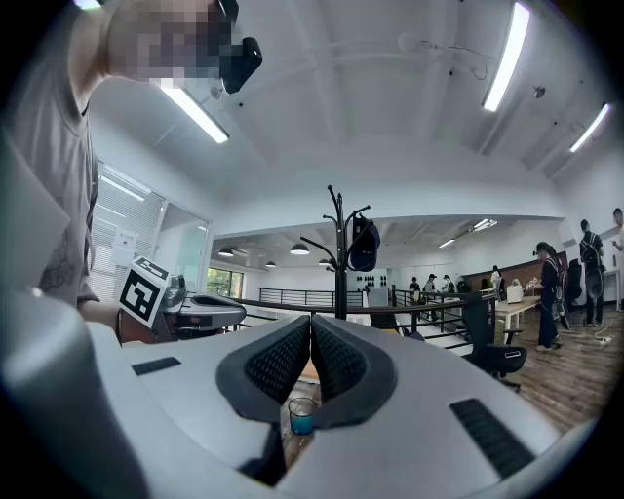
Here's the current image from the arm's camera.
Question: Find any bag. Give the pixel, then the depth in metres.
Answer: x=363, y=245, 0.70 meters

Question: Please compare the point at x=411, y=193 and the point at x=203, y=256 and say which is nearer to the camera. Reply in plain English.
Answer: In the comparison between the point at x=411, y=193 and the point at x=203, y=256, the closer to the camera is the point at x=411, y=193.

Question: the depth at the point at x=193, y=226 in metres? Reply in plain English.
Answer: The point at x=193, y=226 sits 2.52 meters from the camera.

